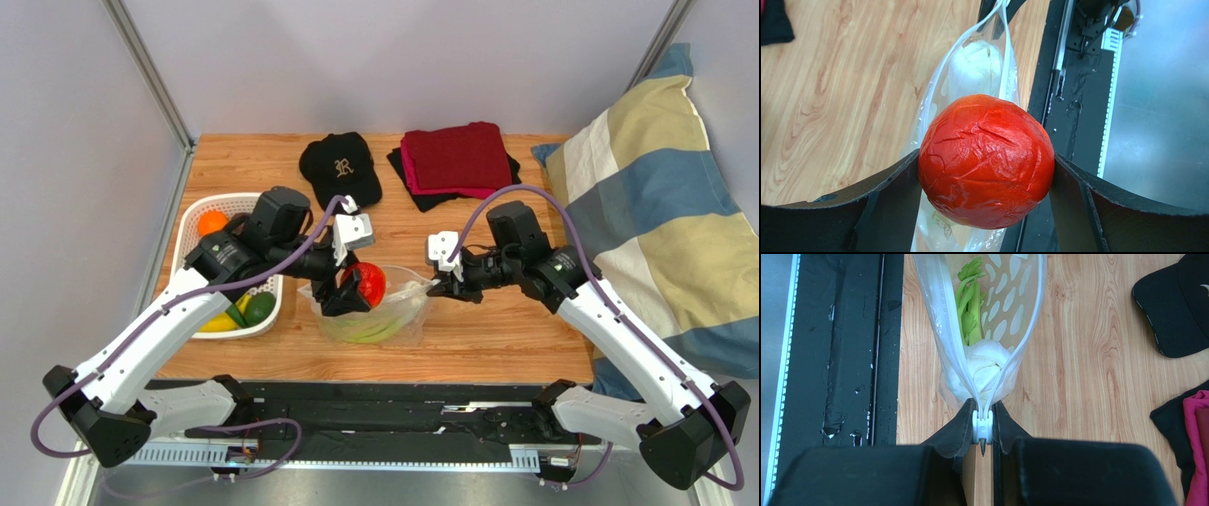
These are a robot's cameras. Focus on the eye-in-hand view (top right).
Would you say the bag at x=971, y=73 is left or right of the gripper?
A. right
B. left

B

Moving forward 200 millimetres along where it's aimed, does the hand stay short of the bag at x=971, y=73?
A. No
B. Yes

A

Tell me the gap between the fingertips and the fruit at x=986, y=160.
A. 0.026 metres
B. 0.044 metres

B

